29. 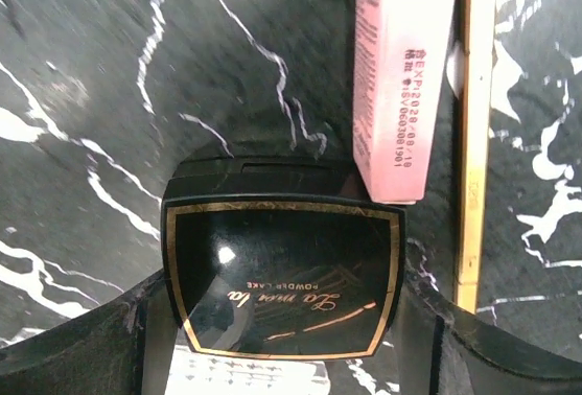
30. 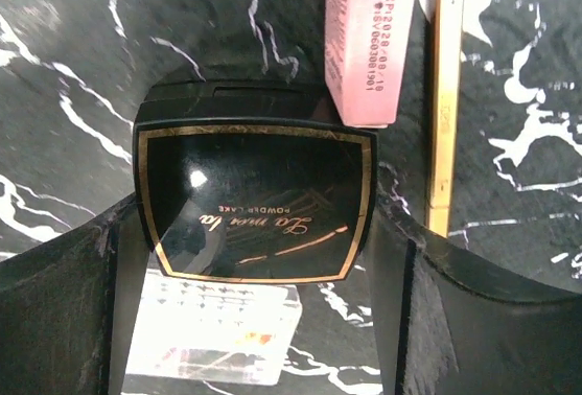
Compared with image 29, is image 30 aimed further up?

no

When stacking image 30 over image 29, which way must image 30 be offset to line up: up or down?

down

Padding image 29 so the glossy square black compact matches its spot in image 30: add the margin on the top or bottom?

bottom

